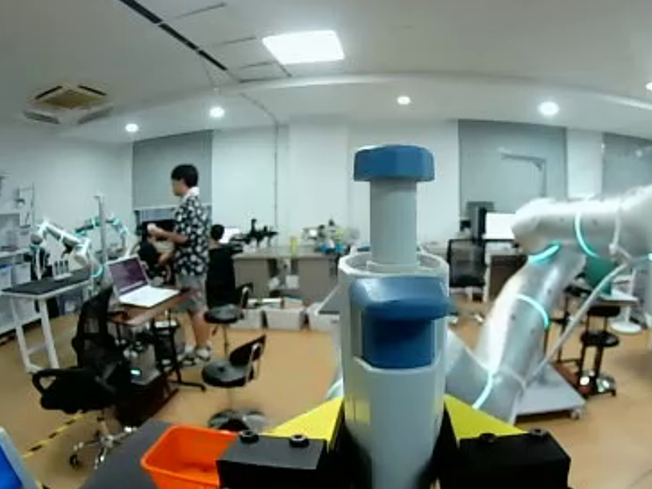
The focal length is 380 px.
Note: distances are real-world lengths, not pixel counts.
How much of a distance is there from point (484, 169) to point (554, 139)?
1248mm

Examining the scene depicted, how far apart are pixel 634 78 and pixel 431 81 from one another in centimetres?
215.2

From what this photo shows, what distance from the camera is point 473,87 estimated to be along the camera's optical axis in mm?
3548

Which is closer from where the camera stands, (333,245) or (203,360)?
(203,360)

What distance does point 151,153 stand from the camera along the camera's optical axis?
19.063ft

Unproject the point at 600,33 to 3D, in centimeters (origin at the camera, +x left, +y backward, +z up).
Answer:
(-196.5, -198.5, 164.9)

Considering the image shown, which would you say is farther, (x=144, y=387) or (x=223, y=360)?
(x=144, y=387)

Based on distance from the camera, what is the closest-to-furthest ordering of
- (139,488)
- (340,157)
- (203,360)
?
(139,488)
(203,360)
(340,157)

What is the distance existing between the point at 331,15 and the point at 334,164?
9.263ft

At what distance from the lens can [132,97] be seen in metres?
3.763

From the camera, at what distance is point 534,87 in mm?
3324

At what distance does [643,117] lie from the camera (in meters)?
3.461

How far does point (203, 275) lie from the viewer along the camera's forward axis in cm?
300.1

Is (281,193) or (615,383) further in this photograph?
(281,193)

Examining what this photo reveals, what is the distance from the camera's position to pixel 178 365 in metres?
2.793

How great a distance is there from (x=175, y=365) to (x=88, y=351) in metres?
1.116

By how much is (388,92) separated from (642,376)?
12.335 ft

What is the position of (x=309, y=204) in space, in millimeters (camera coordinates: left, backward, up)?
(228, -5271, 556)

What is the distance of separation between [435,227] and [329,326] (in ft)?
7.617

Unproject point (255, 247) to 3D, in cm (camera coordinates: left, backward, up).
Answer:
(87.9, -472.9, -3.1)

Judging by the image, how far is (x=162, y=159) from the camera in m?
5.792

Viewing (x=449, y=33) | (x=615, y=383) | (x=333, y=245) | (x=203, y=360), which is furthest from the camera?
(x=333, y=245)

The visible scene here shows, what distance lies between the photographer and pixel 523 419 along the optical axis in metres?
1.905
